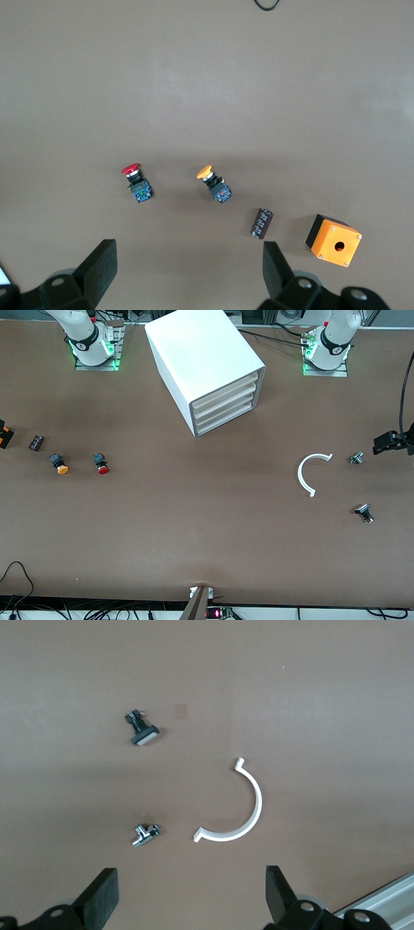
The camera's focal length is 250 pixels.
> What's the z-distance of the small metal fitting seen at (145, 834) from the camera, in cm?
50.7 cm
> Okay, point (266, 701) versus point (316, 899): which one's closer to the camera?
Point (266, 701)
> Distance from camera to point (148, 855): does it exceed 80 cm? Return a boolean.
False
